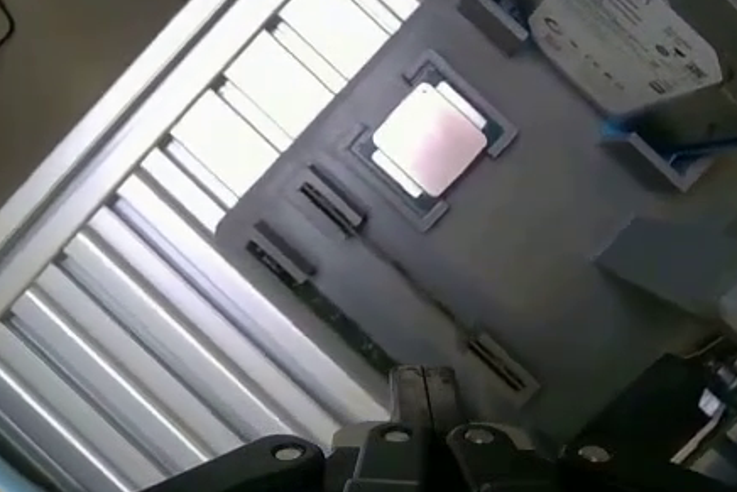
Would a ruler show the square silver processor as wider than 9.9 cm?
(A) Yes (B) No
(B)
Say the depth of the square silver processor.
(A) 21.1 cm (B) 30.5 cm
(B)
